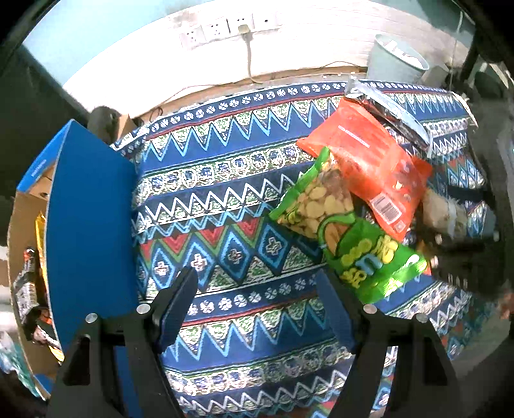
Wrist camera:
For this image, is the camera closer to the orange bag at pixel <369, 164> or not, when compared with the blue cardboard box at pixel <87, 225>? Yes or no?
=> no
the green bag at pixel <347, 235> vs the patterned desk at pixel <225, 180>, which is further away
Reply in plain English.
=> The patterned desk lies farther out.
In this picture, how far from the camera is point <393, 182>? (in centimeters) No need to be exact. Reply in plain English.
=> 15 cm or so.
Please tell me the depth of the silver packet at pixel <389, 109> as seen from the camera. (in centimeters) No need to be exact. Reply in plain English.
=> Estimated at 17 cm.
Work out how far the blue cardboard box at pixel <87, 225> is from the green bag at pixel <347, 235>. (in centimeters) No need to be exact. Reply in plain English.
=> About 21 cm.
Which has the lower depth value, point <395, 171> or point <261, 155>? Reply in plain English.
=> Looks like point <395, 171>.
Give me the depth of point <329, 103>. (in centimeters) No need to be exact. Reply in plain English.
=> It's 20 cm away.
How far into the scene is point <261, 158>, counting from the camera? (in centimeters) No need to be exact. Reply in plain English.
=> Estimated at 20 cm.
